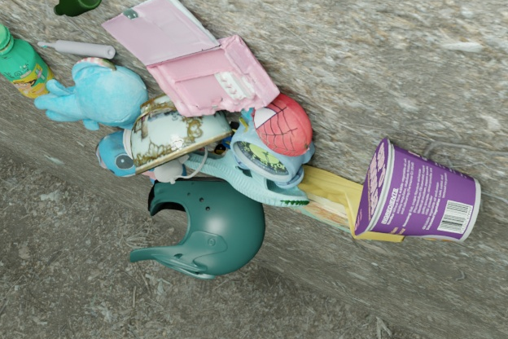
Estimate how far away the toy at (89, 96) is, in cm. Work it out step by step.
Edges: (46, 82), (140, 107)
Physical span parallel to the image plane ~ 15.0 cm
Apparent span = sqrt((140 - 46)**2 + (107 - 82)**2) = 97 px
Focal length ~ 750 px
Depth = focal length * physical span / apparent span = 750 * 15.0 / 97 = 116.0 cm
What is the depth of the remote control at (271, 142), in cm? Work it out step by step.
Edges: (232, 136), (311, 142)
Physical span parallel to the image plane ~ 12.1 cm
Apparent span = sqrt((311 - 232)**2 + (142 - 136)**2) = 79 px
Depth = focal length * physical span / apparent span = 750 * 12.1 / 79 = 114.9 cm
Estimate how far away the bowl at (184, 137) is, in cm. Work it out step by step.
Edges: (126, 153), (223, 114)
Physical span parallel to the image plane ~ 15.4 cm
Apparent span = sqrt((223 - 126)**2 + (153 - 114)**2) = 105 px
Depth = focal length * physical span / apparent span = 750 * 15.4 / 105 = 110.0 cm
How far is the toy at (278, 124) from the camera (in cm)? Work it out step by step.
Edges: (271, 102), (303, 154)
Physical span parallel to the image plane ~ 7.7 cm
Apparent span = sqrt((303 - 271)**2 + (154 - 102)**2) = 61 px
Depth = focal length * physical span / apparent span = 750 * 7.7 / 61 = 94.7 cm
